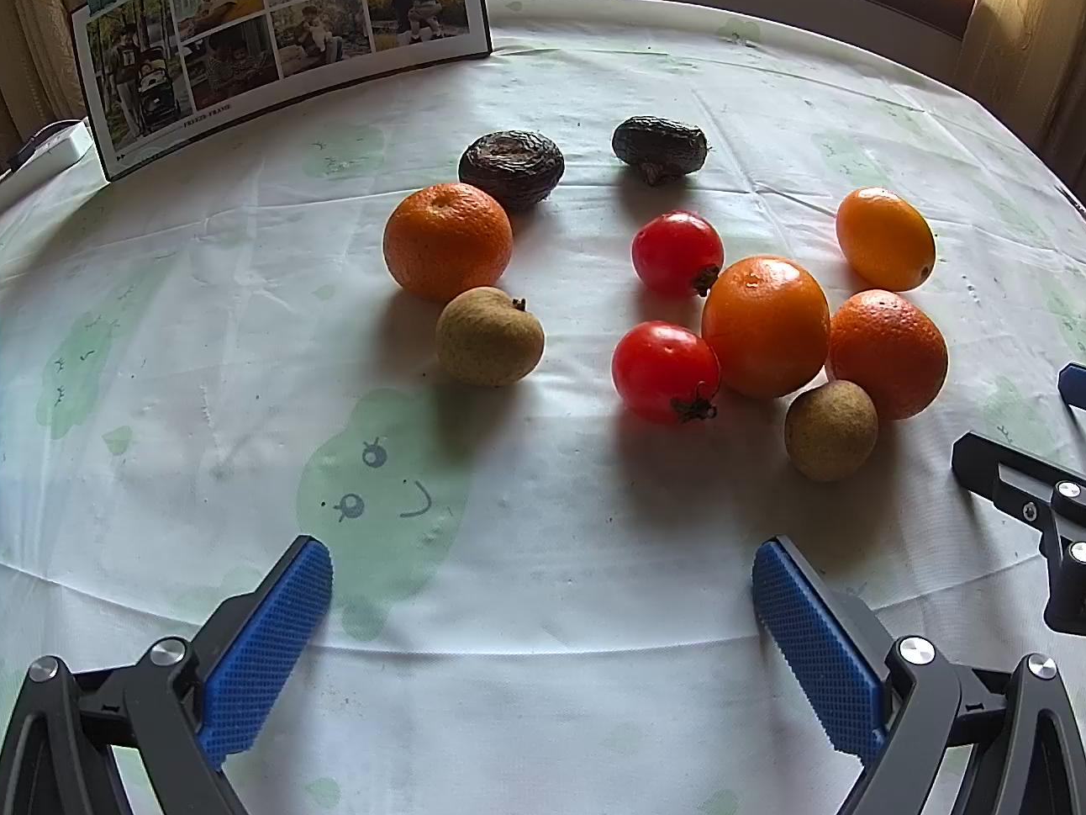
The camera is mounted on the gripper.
Which way should someone move the large orange at (765, 315) so it appears centred left-to-right in the photo, with the camera unchanged? Answer: Left
Considering the location of the red tomato at (667, 376), what displacement along the camera's left/right, up/down and forward/back would the large orange at (765, 315) need to reach it? Answer: 1.0 inches left, 0.6 inches down, 0.1 inches forward
With an aperture of 0.4 inches, is the gripper too narrow for the red tomato at (667, 376)? Write 1 for yes and 0 for no. Answer: 1
